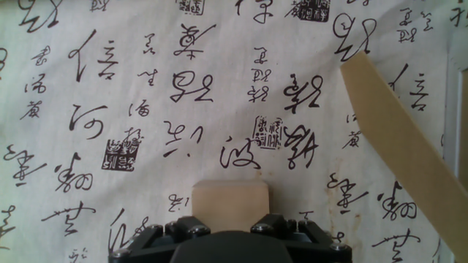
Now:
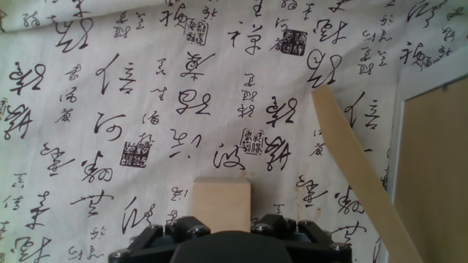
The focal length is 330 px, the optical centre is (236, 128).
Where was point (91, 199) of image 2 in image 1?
[68, 214]
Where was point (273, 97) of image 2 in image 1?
[292, 75]
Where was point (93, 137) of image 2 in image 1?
[69, 136]
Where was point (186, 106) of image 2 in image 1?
[183, 91]
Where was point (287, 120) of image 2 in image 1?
[311, 104]
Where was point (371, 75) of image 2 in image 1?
[415, 43]
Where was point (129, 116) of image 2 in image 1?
[111, 107]
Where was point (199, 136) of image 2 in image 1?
[200, 128]
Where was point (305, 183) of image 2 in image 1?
[338, 182]
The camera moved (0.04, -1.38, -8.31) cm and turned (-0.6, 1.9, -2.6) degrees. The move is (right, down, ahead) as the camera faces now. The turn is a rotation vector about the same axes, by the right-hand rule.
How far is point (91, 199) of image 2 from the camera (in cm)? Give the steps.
Match in image 1: (68, 214)
Lens distortion: small
Without the rotation = (68, 214) rotated by (0.6, -1.9, 2.6) degrees = (51, 204)
Disparity in x = 51 − 91 = -40 px
Pixels from centre = 51 − 236 = -185 px
Depth = (focal length × move right − pixels from centre × move ahead) ÷ disparity = (330 × 0.04 − (-185) × (-8.31)) ÷ (-40) = (13.2 − 1537.35) ÷ (-40) = -1524.15 ÷ (-40) = 38.1 cm
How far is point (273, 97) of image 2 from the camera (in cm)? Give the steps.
Match in image 1: (292, 75)
Lens distortion: small
Without the rotation = (292, 75) rotated by (0.6, -1.9, 2.6) degrees = (283, 74)
Disparity in y = 74 − 97 = -23 px
Pixels from centre = 74 − 128 = -54 px
Depth = (focal length × move down − pixels from centre × move ahead) ÷ disparity = (330 × (-1.38) − (-54) × (-8.31)) ÷ (-23) = (-455.4 − 448.74) ÷ (-23) = -904.14 ÷ (-23) = 39.3 cm
